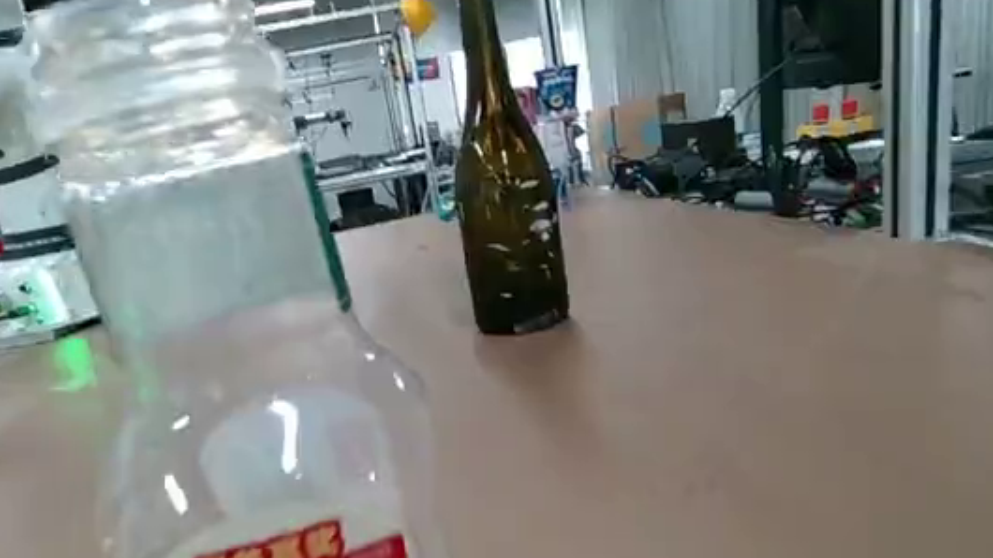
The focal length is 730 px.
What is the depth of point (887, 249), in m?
0.666
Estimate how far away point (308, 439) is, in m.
0.119
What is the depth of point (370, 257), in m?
1.234
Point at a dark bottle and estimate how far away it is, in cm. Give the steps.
Position in the image: (506, 201)
Opposite edges: (460, 156), (538, 145)
Span in the image = √((538 - 460)² + (156 - 145)²) = 79 px
Real span ≈ 6.5 cm
Distance = focal length × real span / span in the image = 730 × 6.5 / 79 = 60.1 cm
